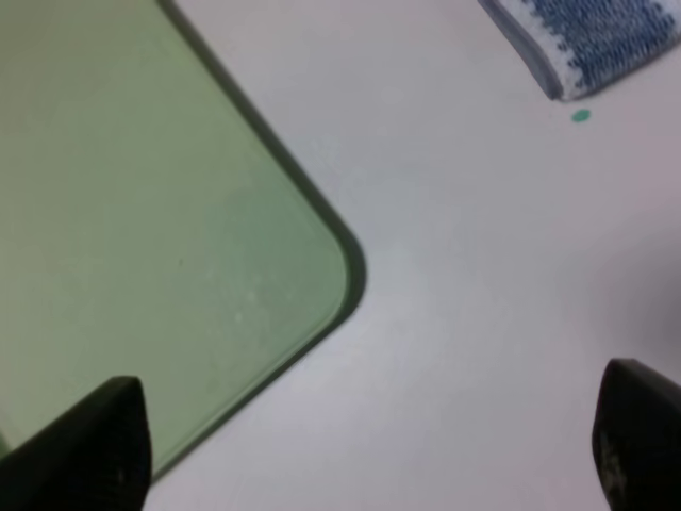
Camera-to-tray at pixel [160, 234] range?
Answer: 38.5 cm
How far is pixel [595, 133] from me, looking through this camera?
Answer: 30.9 cm
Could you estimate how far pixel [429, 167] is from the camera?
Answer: 33.4 cm
